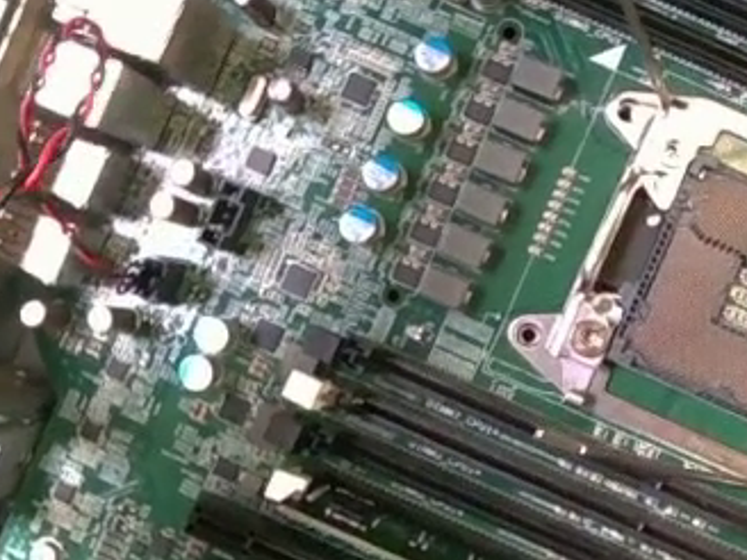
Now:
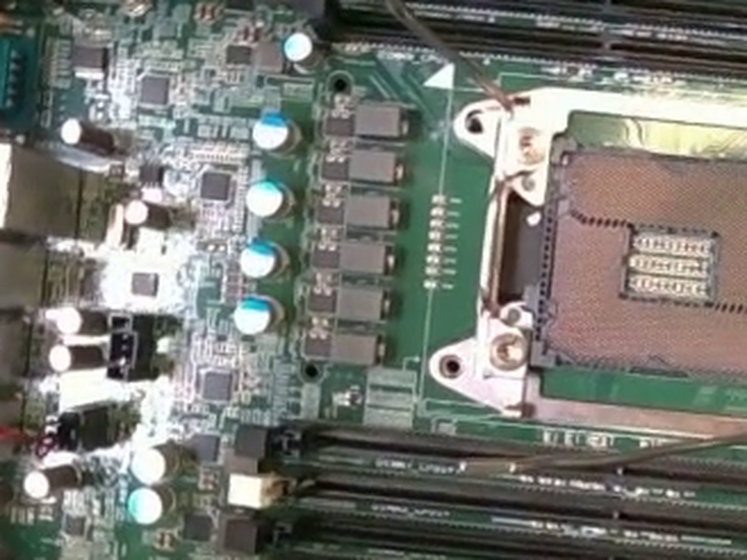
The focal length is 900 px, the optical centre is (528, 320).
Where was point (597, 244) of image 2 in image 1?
[706, 264]
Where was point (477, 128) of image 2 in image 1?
[626, 116]
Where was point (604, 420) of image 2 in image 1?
[657, 432]
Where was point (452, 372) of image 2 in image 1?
[526, 340]
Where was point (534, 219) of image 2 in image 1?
[653, 221]
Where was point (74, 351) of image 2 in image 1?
[176, 203]
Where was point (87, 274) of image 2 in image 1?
[209, 133]
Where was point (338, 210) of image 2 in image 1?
[469, 151]
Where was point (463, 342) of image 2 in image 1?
[548, 315]
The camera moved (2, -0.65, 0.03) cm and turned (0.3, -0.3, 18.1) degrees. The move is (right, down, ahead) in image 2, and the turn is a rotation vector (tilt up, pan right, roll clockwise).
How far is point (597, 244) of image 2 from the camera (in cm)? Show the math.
Match in image 1: (706, 264)
Lens distortion: small
With the camera's turn undone = (706, 264) rotated by (-0.3, 0.3, -18.1) degrees = (685, 215)
Shift in x = 685 - 597 = 88 px
Pixels from centre = 685 - 528 = 157 px
Depth = (focal length * move right - pixels from centre * move ahead) / shift = (900 * 2 - 157 * 0.03) / 88 = (1800 - 4.71) / 88 = 1795.29 / 88 = 20.4 cm
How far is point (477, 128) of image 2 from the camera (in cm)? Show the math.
Match in image 1: (626, 116)
Lens distortion: small
With the camera's turn undone = (626, 116) rotated by (-0.3, 0.3, -18.1) degrees = (563, 100)
Shift in x = 563 - 477 = 86 px
Pixels from centre = 563 - 528 = 35 px
Depth = (focal length * move right - pixels from centre * move ahead) / shift = (900 * 2 - 35 * 0.03) / 86 = (1800 - 1.05) / 86 = 1798.95 / 86 = 20.9 cm
